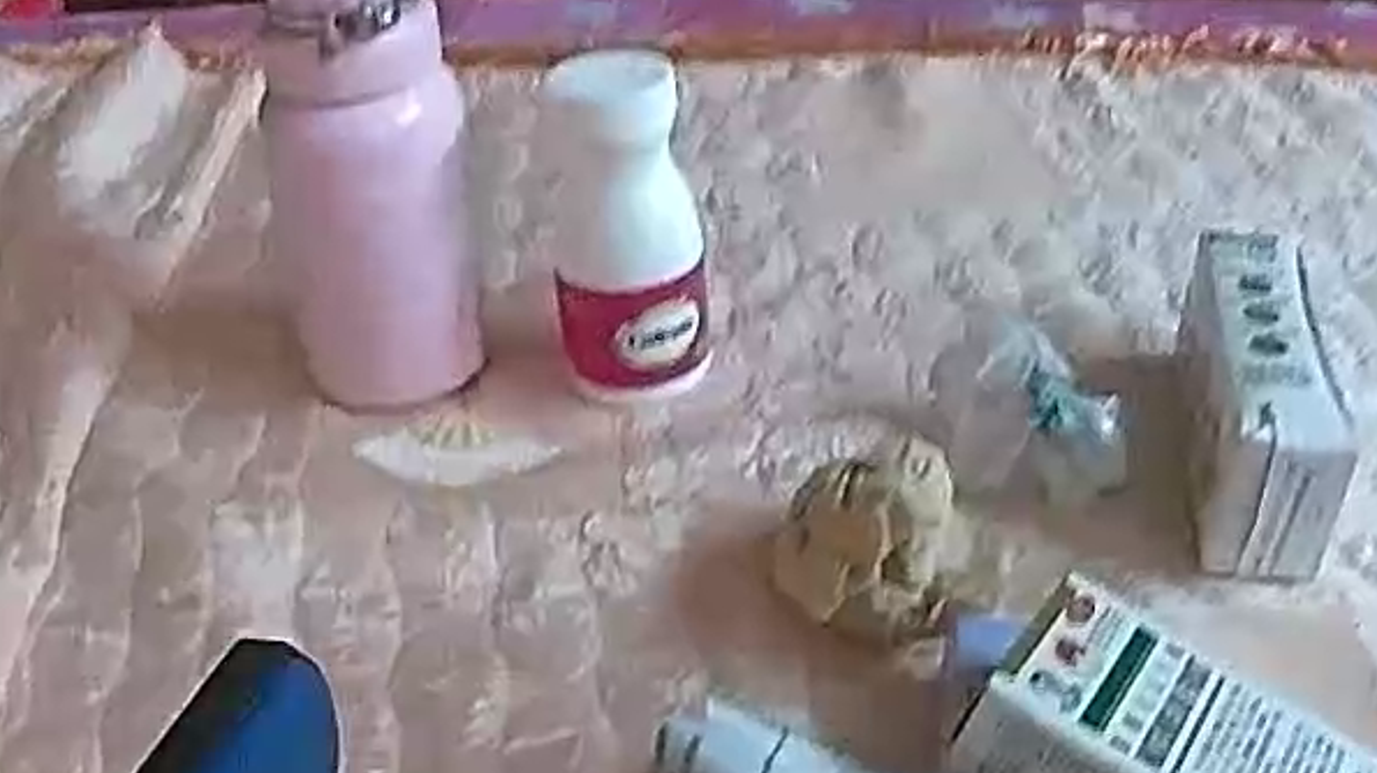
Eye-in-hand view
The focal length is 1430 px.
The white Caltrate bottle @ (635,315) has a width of 5 centimetres.
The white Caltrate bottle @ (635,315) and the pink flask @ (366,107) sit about 11 centimetres from each other.
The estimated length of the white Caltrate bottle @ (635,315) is 11 centimetres.
